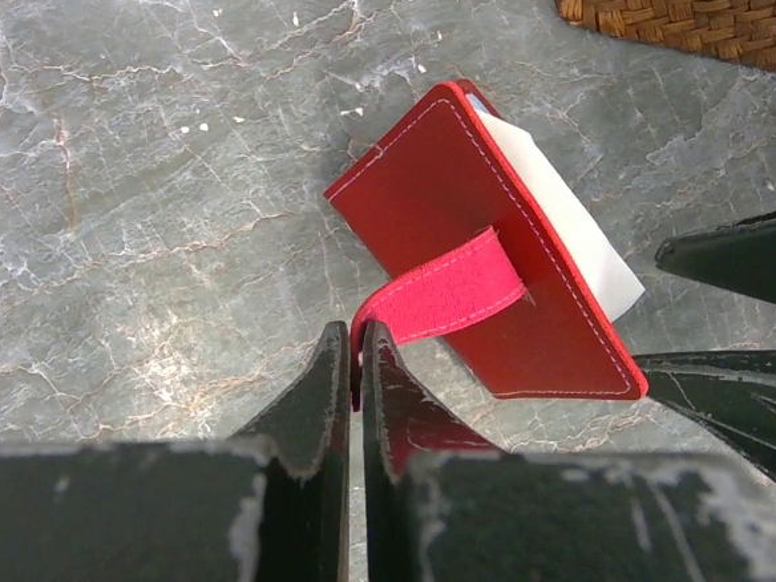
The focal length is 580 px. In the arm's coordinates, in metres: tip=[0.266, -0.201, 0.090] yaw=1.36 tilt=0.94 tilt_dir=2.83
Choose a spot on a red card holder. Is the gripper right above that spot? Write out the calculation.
Red card holder: pixel (433, 193)
Spot straight below the gripper: (334, 322)
Offset right in the image ~ 0.024 m
Offset up in the image ~ 0.040 m
Image right, in the arm's axes = (cos(yaw), sin(yaw)) = (cos(1.36), sin(1.36)) = (0.209, 0.978)
Image up, in the arm's axes = (-sin(yaw), cos(yaw)) = (-0.978, 0.209)
Move = offset right * image right + offset up * image up = 0.024 * (0.209, 0.978) + 0.040 * (-0.978, 0.209) = (-0.034, 0.032) m
Target = tip + move = (0.266, -0.201) + (-0.034, 0.032) = (0.232, -0.169) m
Distance to move = sqrt((-0.034)**2 + 0.032**2) = 0.047 m
Lined up (within 0.02 m)? 0.047 >= 0.02, so no
